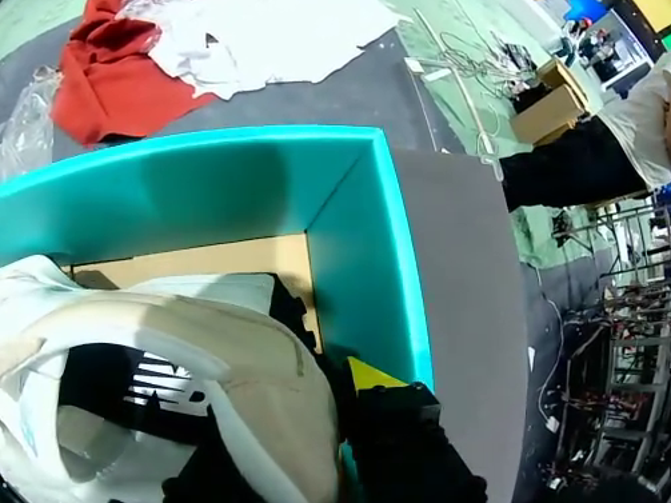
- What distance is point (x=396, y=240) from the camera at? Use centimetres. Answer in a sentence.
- The distance between the lens and point (x=396, y=240) is 10.2 cm.
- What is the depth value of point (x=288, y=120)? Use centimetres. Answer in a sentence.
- The camera is separated from point (x=288, y=120) by 111.3 cm.
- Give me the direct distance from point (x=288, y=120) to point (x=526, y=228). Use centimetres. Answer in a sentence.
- The vector from point (x=288, y=120) to point (x=526, y=228) has a length of 145.2 cm.
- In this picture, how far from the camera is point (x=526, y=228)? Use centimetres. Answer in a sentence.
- Point (x=526, y=228) is at a depth of 143.2 cm.
